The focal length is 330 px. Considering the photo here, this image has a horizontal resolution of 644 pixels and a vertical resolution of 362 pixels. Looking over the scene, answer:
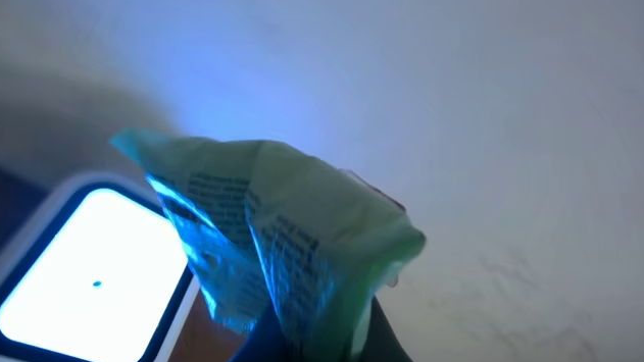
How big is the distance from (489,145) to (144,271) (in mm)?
218

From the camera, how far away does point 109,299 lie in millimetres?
162

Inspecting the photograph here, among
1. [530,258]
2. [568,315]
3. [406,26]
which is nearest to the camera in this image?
[406,26]

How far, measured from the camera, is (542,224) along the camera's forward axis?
0.831 ft

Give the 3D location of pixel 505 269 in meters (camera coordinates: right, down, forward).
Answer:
(0.159, 0.077, 0.287)

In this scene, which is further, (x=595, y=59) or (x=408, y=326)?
(x=408, y=326)

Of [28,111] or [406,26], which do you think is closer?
[406,26]

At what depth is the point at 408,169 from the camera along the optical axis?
22.4 cm

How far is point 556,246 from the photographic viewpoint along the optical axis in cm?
26.8

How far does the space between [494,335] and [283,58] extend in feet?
1.182

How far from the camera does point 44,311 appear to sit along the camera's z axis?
0.474ft

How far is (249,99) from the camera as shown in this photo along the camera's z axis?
195mm

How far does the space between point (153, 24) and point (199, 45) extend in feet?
0.080

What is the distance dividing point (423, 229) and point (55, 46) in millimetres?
264

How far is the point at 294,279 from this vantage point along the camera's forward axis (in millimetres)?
69

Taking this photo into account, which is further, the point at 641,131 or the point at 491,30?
the point at 641,131

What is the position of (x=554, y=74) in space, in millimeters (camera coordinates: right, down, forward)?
(128, -59, 182)

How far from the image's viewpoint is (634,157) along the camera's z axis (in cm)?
21.5

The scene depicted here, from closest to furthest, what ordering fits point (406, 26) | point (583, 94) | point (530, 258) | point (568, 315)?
point (406, 26) < point (583, 94) < point (530, 258) < point (568, 315)

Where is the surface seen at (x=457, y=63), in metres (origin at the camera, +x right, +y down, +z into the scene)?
(0.074, -0.064, 0.180)

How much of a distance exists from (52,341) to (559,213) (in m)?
0.315

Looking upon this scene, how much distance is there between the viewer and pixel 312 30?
6.72 inches

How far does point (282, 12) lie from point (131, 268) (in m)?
0.155
